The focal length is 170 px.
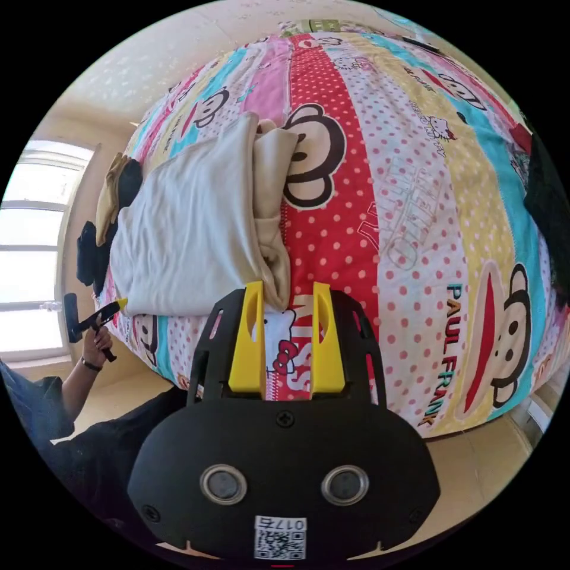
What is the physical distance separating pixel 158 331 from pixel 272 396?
0.909 feet

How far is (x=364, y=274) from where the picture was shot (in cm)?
16.0

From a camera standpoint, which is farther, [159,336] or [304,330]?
[159,336]

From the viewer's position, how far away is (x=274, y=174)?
0.17m

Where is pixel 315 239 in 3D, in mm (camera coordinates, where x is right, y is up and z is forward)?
(34, 59, 178)

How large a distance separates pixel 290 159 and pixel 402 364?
280 millimetres

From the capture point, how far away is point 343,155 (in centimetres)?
16.6

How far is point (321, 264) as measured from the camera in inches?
6.87

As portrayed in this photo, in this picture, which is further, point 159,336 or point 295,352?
point 159,336

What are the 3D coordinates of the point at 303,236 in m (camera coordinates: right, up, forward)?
(0.021, 0.064, 0.183)

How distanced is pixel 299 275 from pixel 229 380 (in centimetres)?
13.8

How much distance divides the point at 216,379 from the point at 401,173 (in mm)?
263

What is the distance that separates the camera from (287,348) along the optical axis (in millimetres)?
183

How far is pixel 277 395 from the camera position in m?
0.19

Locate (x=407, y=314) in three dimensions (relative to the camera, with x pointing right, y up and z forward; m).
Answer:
(0.126, -0.024, 0.144)

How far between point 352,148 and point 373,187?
0.225 feet

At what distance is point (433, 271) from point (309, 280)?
5.56 inches

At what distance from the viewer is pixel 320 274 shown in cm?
17.4

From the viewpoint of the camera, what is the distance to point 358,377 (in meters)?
0.06

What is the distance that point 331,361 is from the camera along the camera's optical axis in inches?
2.69

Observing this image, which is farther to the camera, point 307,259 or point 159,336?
point 159,336
